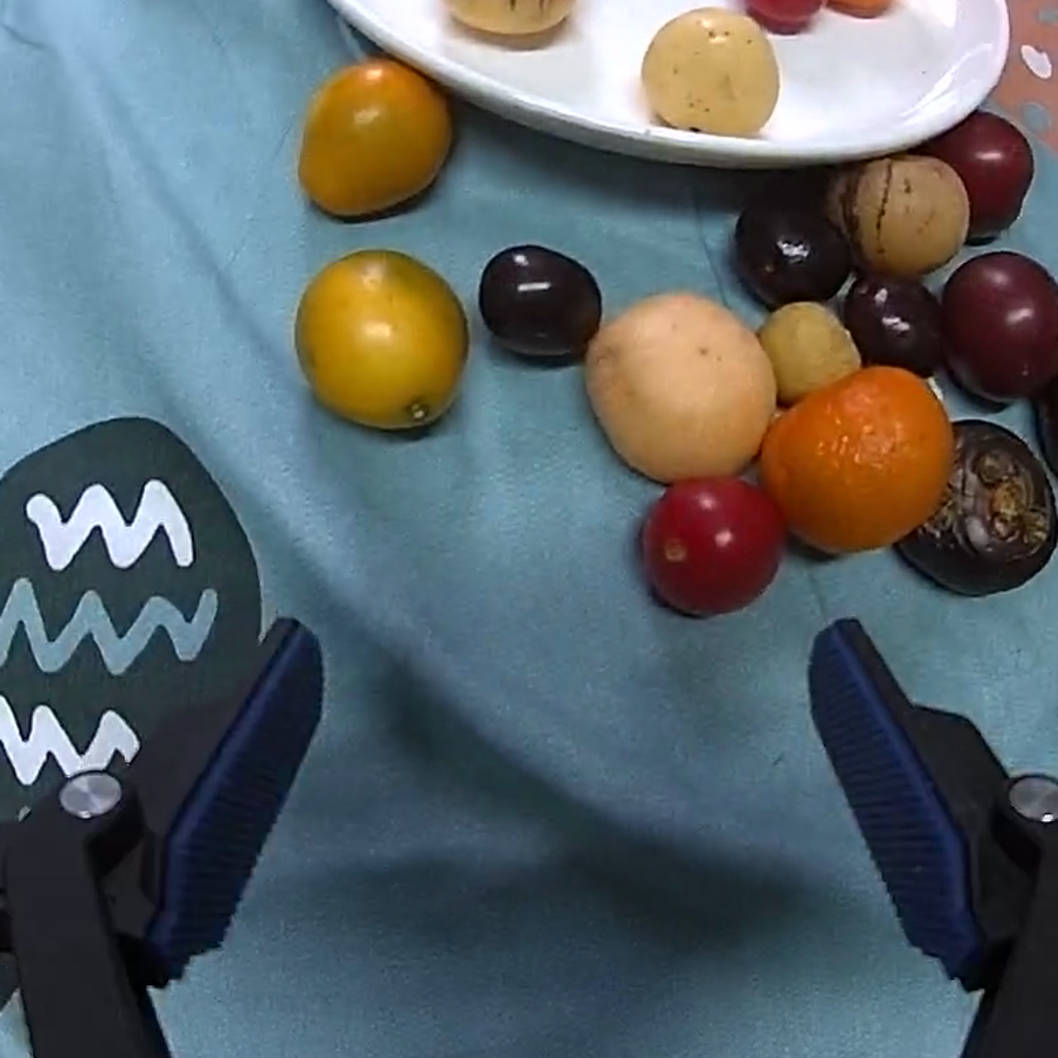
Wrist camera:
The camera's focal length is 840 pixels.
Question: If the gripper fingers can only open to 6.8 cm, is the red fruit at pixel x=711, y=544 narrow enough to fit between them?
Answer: yes

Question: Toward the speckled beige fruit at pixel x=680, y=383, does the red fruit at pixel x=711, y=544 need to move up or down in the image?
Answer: up

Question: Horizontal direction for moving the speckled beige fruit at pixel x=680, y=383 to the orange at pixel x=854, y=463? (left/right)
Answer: right

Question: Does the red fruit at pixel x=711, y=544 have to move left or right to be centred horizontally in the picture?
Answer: left

